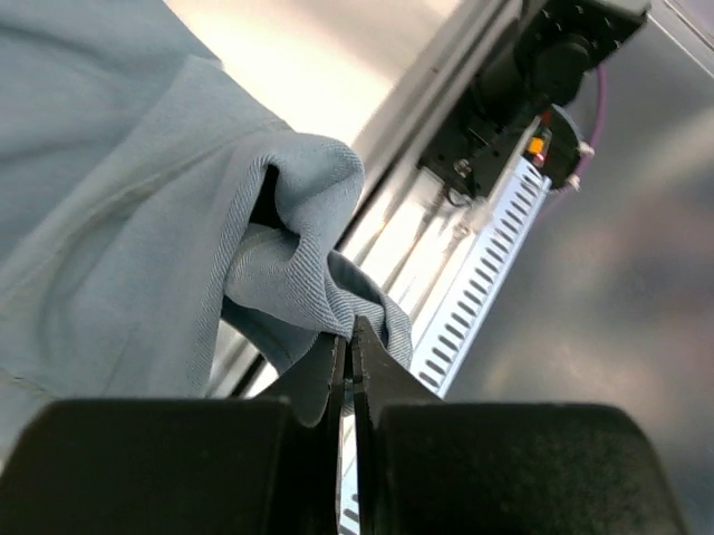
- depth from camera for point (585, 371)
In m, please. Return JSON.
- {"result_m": 0.380}
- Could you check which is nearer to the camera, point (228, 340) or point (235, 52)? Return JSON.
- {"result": "point (228, 340)"}
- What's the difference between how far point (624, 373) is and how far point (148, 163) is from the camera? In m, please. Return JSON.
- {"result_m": 0.116}
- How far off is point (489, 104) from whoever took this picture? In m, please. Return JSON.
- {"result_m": 0.376}
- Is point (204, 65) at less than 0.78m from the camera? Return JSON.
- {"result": true}
